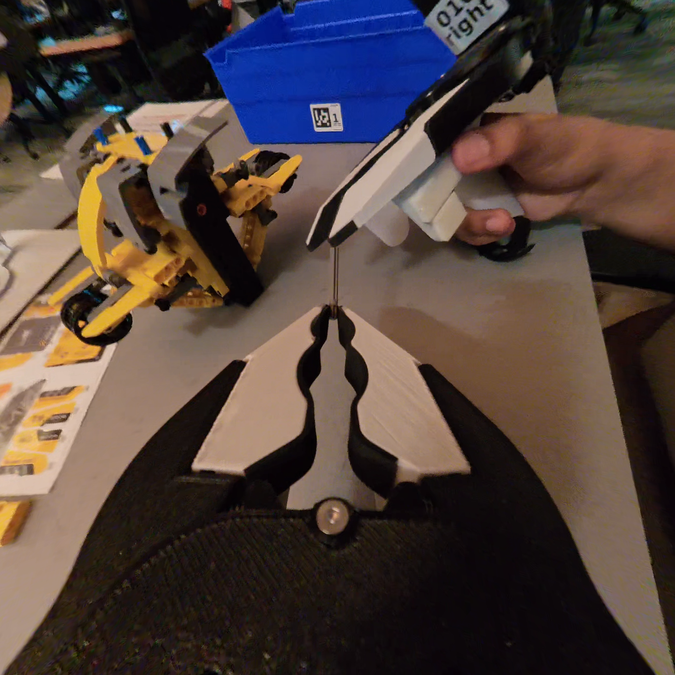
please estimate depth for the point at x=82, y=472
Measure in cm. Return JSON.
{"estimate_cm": 18.9}
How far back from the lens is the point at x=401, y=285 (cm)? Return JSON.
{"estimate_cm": 23.5}
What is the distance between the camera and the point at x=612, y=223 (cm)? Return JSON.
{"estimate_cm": 20.6}
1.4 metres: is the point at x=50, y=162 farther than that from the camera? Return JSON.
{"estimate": true}
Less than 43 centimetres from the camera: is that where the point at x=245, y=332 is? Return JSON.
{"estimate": true}
